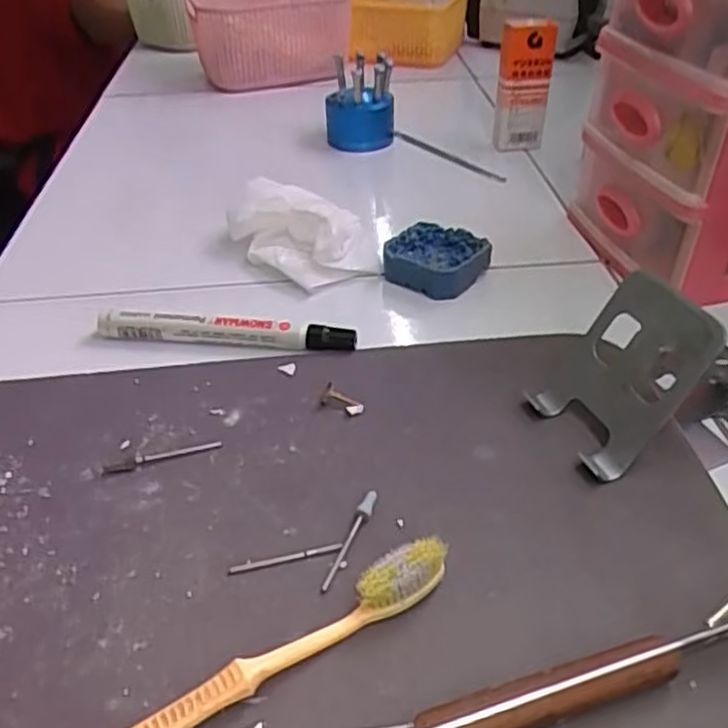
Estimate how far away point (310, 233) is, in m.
0.45
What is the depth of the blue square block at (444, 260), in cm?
44.7
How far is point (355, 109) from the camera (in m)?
0.59
